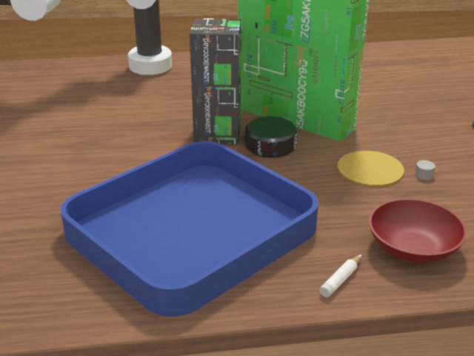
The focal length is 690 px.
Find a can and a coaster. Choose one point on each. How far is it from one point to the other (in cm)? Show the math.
Can: pixel (271, 136), depth ≈ 108.2 cm
Coaster: pixel (370, 168), depth ≈ 106.0 cm
Difference across the image ≈ 16.0 cm
Depth difference = 108.2 − 106.0 = 2.2 cm
Distance = √(difference across the image² + depth difference²) = √(16.0² + 2.2²) = 16.2 cm
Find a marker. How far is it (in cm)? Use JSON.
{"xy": [339, 277], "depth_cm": 82.9}
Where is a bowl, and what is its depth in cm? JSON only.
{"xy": [417, 230], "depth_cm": 92.6}
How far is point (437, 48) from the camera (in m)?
1.490
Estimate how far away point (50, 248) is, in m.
0.899
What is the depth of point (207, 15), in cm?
430.7
